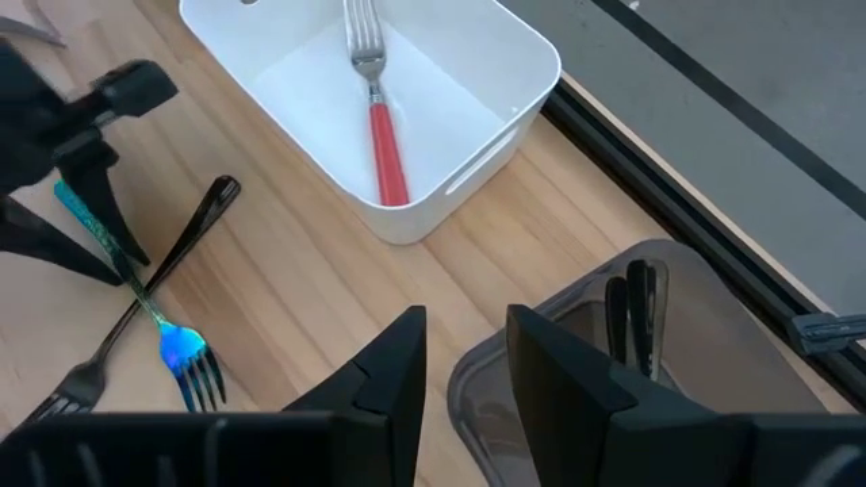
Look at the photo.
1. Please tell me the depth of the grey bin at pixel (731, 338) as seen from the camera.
10.6 in
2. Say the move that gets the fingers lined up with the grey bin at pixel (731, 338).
right by 6.9 in, down by 3.7 in
